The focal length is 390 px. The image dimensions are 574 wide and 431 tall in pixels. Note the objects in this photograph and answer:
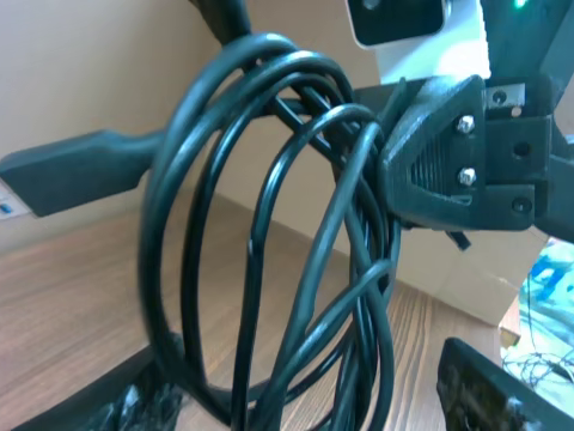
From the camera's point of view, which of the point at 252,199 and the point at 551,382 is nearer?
the point at 252,199

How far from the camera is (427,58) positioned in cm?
18.1

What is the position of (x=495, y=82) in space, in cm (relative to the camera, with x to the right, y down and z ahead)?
(9.3, -5.9, 16.4)

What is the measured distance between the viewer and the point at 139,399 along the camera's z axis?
7.3 centimetres

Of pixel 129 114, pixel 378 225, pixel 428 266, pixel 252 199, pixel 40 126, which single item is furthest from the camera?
pixel 252 199

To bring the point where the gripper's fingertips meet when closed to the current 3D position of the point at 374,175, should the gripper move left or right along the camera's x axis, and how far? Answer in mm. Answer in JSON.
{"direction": "right", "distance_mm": 21}

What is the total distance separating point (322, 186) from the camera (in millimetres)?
916

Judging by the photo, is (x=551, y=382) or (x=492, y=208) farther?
(x=551, y=382)

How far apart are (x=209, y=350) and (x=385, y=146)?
518mm

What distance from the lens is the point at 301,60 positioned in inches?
3.21

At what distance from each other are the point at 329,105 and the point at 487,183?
0.11 metres

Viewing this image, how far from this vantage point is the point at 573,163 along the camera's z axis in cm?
19.0

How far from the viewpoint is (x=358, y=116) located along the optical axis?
0.10m

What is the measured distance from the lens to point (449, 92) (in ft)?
0.47

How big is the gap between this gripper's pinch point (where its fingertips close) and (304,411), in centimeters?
47.7

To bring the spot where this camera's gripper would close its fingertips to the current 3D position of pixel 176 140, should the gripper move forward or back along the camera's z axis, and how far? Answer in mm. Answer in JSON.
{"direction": "back", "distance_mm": 23}

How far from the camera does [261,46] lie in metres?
0.08

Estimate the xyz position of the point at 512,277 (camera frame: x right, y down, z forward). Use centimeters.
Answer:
(46.9, 12.8, 76.7)

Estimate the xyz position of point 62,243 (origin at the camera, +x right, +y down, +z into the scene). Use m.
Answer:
(-0.391, 0.049, 0.708)

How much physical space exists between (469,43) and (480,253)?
28.16 inches

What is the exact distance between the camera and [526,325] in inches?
90.33

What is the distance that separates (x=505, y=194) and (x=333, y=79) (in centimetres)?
11.2

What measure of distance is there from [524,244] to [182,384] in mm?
825

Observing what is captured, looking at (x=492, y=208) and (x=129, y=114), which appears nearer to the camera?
(x=492, y=208)

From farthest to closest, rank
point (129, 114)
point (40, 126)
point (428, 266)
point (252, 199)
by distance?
point (252, 199)
point (428, 266)
point (129, 114)
point (40, 126)

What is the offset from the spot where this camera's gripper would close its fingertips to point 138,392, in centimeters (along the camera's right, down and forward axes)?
(-3.4, -0.2, -2.2)

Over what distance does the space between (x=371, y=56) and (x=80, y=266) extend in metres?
0.67
